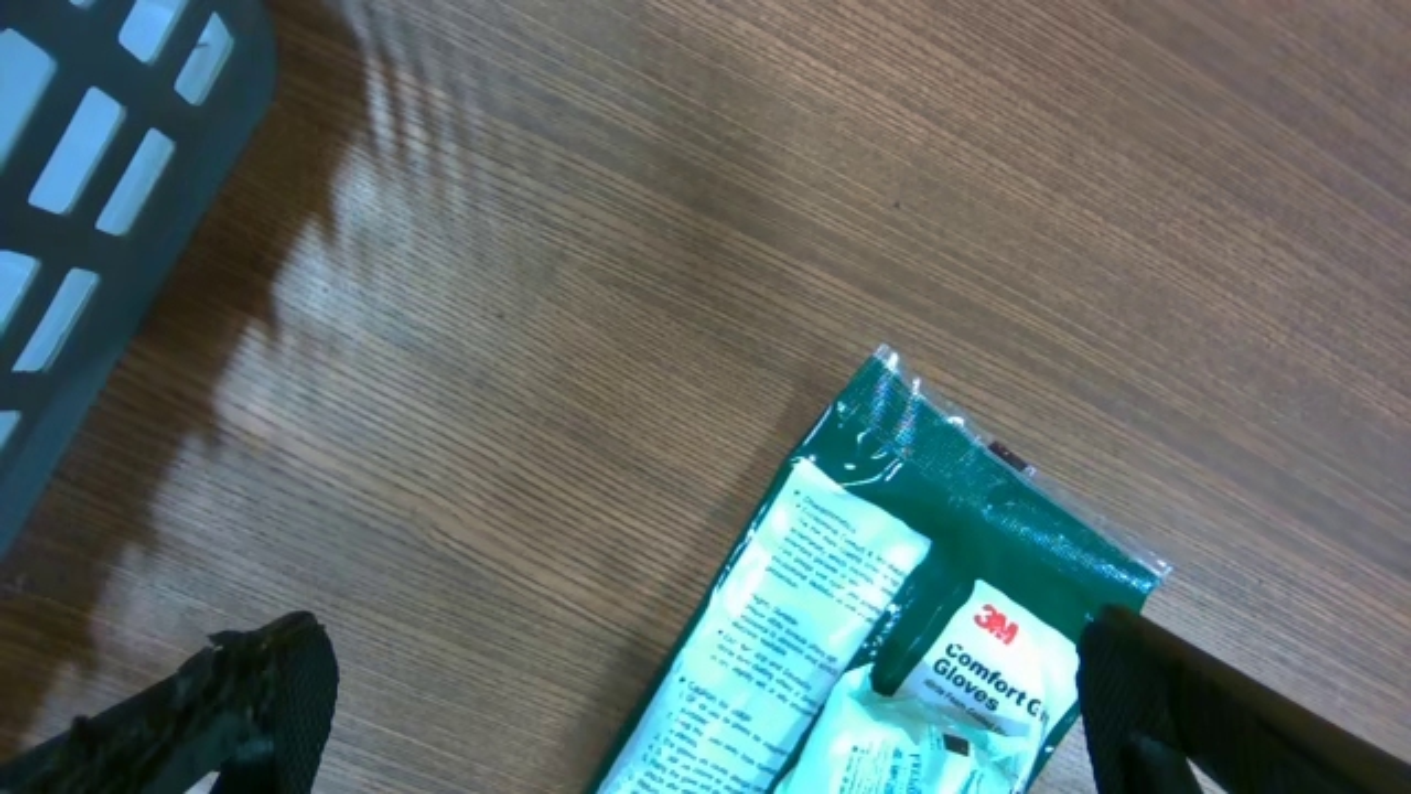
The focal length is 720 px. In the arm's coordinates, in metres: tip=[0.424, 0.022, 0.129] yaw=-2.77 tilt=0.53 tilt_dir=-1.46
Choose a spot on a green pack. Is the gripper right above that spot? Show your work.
Green pack: at (913, 570)
Where the gripper would land: (639, 526)
Offset right in the image ≈ 0.089 m
Offset up in the image ≈ -0.013 m
Image right, in the arm's axes = (cos(yaw), sin(yaw)) = (cos(-2.77), sin(-2.77)) = (-0.932, -0.363)
Image up, in the arm's axes = (-sin(yaw), cos(yaw)) = (0.363, -0.932)
Move = offset right · image right + offset up · image up = 0.089 · (-0.932, -0.363) + (-0.013) · (0.363, -0.932) = (-0.088, -0.020) m
Goal = tip + move = (0.424, 0.022) + (-0.088, -0.020) = (0.336, 0.002) m
Length of the move = √((-0.088)² + (-0.020)²) = 0.090 m
Lined up (within 0.02 m)? 0.090 ≥ 0.02, so no
